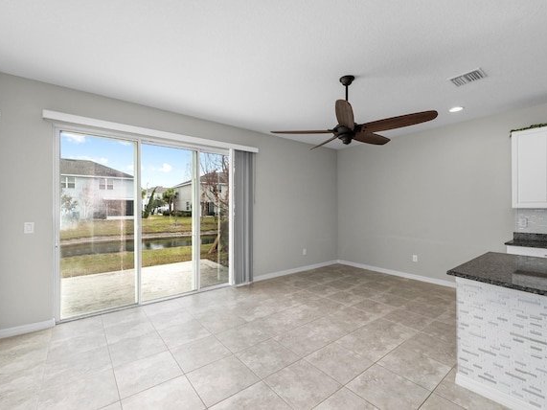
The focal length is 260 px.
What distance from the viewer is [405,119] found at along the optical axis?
2341mm

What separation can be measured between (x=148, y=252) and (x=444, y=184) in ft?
15.7

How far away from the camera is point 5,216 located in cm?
268

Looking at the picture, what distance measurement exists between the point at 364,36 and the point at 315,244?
422 centimetres

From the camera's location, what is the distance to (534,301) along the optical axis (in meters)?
1.64

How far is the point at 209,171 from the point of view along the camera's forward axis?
4253 millimetres

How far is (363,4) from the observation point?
68.0 inches

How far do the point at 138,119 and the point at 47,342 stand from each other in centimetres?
268

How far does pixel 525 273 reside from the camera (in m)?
1.77

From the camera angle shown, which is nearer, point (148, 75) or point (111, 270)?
point (148, 75)

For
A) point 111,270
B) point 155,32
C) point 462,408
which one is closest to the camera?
point 462,408

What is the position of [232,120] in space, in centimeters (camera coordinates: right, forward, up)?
(-64, 411, 133)

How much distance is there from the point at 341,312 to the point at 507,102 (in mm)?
3427

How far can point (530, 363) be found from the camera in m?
1.64

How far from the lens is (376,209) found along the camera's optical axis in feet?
17.4

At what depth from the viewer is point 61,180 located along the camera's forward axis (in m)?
3.05

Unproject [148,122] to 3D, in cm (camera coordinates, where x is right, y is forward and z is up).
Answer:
(-170, 356, 113)

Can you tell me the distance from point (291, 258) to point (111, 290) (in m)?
3.06

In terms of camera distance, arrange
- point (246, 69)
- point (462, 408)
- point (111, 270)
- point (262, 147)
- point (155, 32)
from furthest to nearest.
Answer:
point (262, 147), point (111, 270), point (246, 69), point (155, 32), point (462, 408)

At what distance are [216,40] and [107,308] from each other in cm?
335

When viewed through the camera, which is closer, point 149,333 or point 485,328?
point 485,328

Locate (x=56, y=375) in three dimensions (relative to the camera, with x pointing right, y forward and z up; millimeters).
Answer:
(-1727, 2095, -1360)
